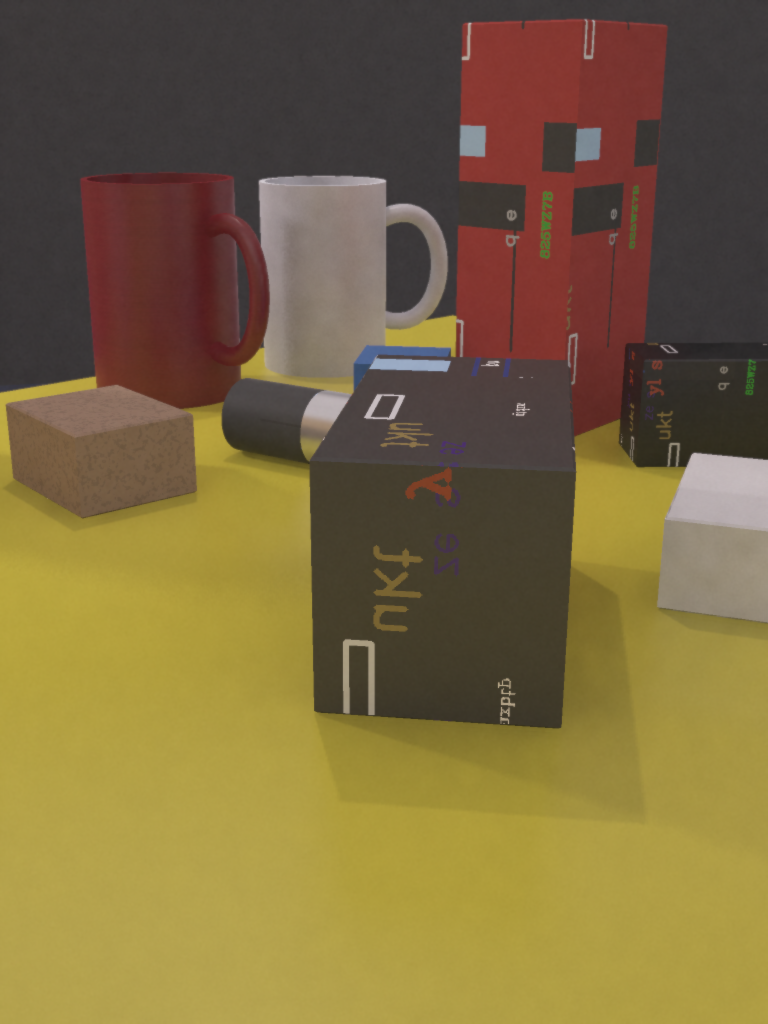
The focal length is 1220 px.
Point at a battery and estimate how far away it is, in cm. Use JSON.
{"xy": [279, 418], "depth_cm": 52.5}
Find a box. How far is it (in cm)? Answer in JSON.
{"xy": [102, 449], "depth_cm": 46.8}
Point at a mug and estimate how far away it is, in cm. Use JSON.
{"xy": [170, 285], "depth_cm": 60.6}
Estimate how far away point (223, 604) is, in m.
0.395
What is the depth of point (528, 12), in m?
3.172
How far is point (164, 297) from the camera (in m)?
0.607
